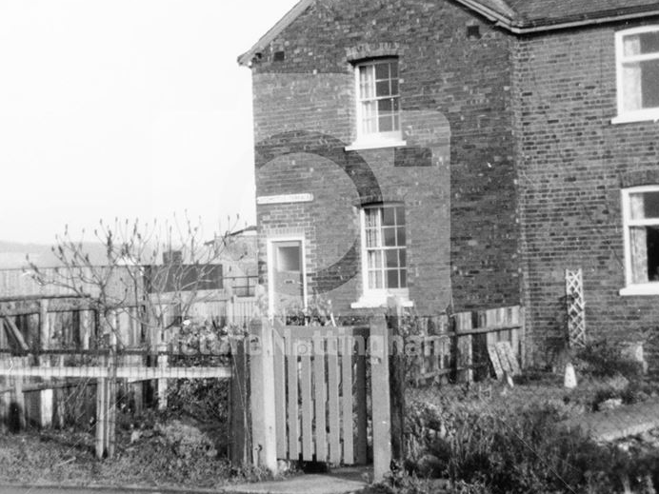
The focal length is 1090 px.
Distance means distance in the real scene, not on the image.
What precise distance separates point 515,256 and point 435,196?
6.16ft

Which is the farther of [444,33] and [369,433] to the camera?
[444,33]

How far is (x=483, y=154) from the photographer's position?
19.9 meters

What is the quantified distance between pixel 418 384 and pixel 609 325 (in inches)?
267

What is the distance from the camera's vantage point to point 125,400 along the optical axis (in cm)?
1338

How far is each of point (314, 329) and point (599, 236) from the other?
11.0m

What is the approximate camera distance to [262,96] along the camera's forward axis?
2199 cm

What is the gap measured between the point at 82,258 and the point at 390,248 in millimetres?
8518

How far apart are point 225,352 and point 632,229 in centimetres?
1114

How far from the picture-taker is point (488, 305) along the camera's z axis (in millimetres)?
19852

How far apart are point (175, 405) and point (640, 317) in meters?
9.86

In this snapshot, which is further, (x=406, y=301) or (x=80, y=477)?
(x=406, y=301)

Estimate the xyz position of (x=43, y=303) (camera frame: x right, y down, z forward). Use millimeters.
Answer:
(-3740, 735, 14126)

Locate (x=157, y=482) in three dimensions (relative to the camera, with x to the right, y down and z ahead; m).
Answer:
(-1.53, 2.09, 9.69)

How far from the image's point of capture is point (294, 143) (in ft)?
71.2

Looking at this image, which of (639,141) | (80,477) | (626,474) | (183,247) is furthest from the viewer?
(639,141)

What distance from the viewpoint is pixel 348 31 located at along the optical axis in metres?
21.1

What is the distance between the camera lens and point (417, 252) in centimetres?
2048

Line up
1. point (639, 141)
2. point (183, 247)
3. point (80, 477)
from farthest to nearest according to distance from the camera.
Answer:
point (639, 141)
point (183, 247)
point (80, 477)

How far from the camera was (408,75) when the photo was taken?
20.6 m

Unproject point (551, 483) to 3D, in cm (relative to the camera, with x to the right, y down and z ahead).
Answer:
(170, 181, 842)

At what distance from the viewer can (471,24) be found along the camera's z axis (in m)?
20.0

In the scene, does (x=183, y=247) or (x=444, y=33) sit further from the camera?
(x=444, y=33)
